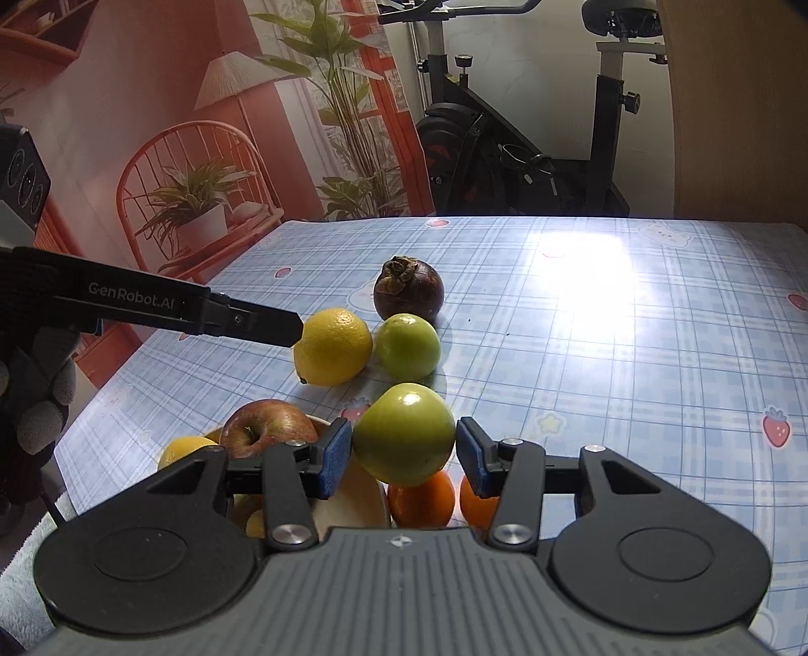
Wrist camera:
I'm trying to figure out if the potted plant located at x=197, y=202 or the red apple located at x=265, y=426 is closer to the camera. Which?
Options: the red apple | the potted plant
Answer:
the red apple
How far is the red apple located at x=265, y=426 away from the green apple located at x=404, y=435?
Options: 0.103 metres | 0.057 metres
Answer:
0.103 metres
The green apple located at x=404, y=435 less wide than 0.023 metres?
Options: No | Yes
Answer:
No
closer one? the tan plate located at x=354, y=499 / the green apple located at x=404, y=435
Options: the green apple | the tan plate
Answer:
the green apple
